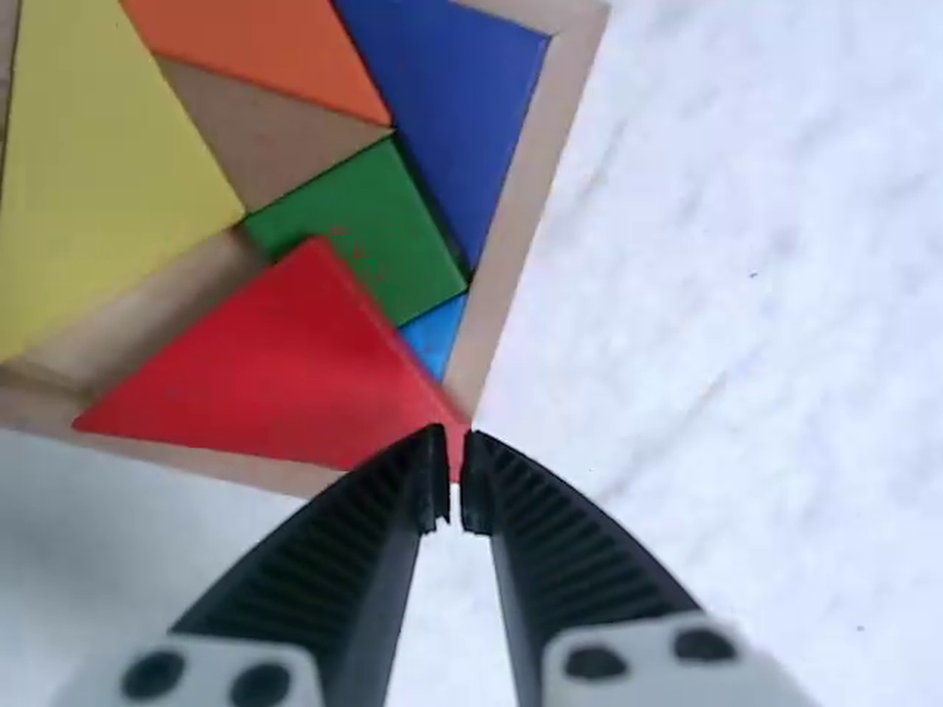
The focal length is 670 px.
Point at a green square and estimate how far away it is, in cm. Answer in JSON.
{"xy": [361, 227], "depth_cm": 14.5}
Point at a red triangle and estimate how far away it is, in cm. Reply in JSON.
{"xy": [282, 376], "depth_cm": 15.2}
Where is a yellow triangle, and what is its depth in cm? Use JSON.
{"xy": [89, 193], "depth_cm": 13.7}
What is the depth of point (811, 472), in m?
0.17
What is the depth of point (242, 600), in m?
0.09
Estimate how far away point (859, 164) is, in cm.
15.1
